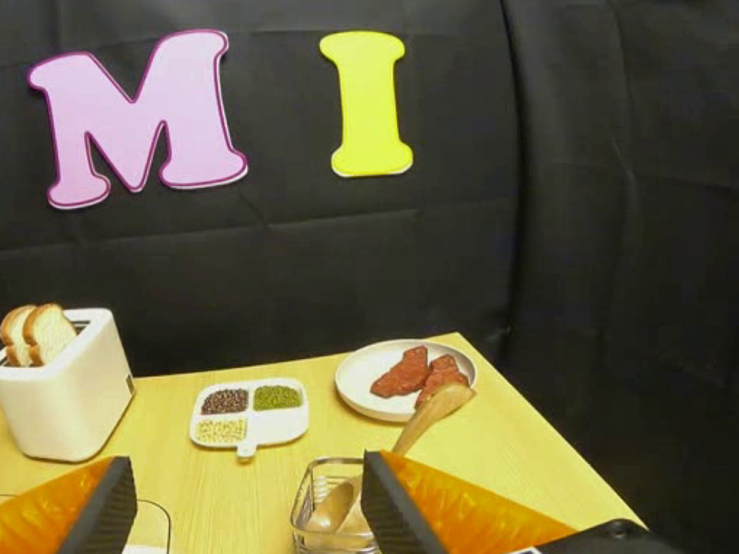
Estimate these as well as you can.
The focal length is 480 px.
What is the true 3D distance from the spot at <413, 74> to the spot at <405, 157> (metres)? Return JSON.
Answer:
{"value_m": 0.190}
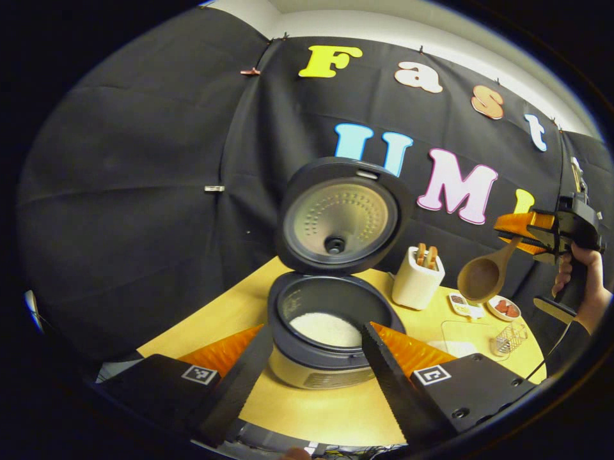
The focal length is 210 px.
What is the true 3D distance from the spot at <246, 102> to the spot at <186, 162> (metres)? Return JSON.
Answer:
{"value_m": 0.482}
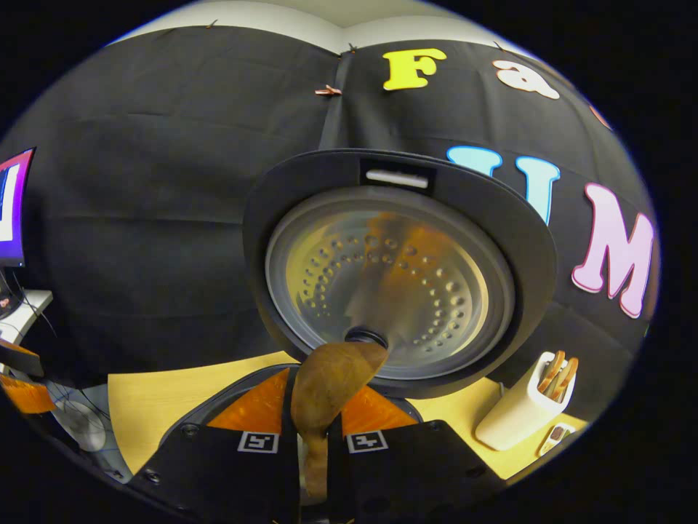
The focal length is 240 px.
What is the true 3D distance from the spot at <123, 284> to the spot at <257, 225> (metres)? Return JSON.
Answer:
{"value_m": 0.793}
